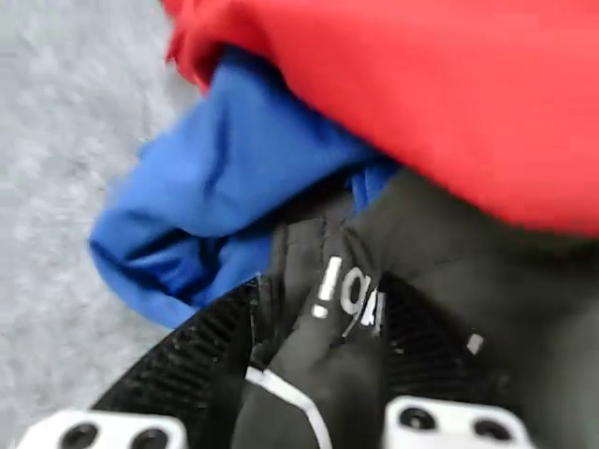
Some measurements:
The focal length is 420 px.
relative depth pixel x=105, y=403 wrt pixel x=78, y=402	-0.06 meters.
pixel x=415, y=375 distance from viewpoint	0.09 meters.
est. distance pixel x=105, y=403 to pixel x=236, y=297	0.04 meters.
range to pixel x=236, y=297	0.11 meters.
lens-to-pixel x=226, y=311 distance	0.11 meters.
